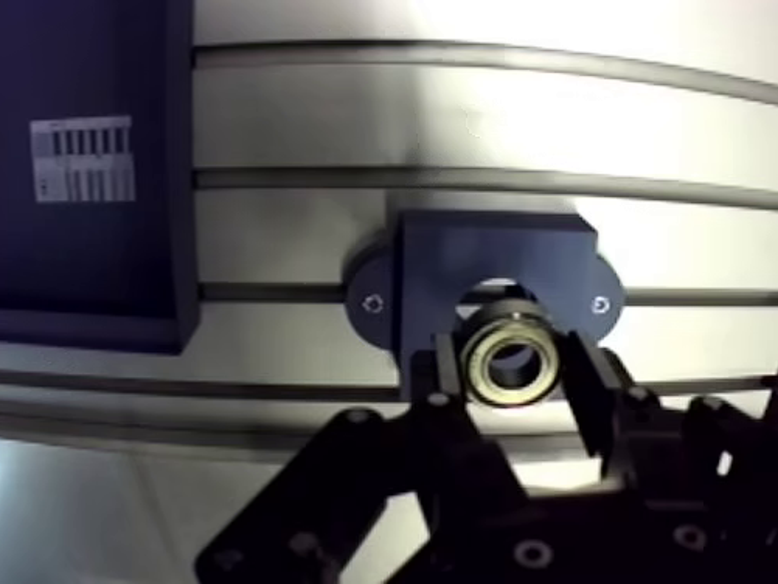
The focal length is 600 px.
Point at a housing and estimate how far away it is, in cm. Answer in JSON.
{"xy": [437, 257], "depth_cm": 22.0}
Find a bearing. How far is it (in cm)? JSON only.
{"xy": [511, 361], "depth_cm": 18.1}
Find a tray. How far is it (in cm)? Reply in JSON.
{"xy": [2, 249], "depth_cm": 22.7}
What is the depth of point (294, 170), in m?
0.235
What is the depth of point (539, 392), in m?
0.176
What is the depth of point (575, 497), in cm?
10.4
